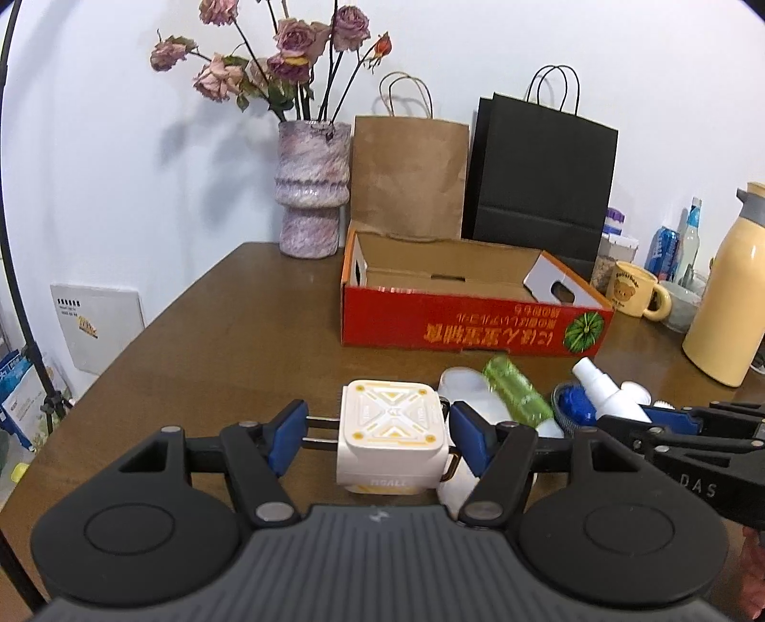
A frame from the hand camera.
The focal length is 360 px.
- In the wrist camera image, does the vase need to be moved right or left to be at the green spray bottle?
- right
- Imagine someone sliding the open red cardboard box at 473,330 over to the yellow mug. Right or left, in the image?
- right
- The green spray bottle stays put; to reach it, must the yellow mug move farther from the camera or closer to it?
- closer
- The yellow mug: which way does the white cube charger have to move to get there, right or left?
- right
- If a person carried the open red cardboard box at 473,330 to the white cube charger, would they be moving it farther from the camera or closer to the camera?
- closer
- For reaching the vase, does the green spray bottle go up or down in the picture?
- up
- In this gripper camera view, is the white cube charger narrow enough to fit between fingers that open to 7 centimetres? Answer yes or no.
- yes
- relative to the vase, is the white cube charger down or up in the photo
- down
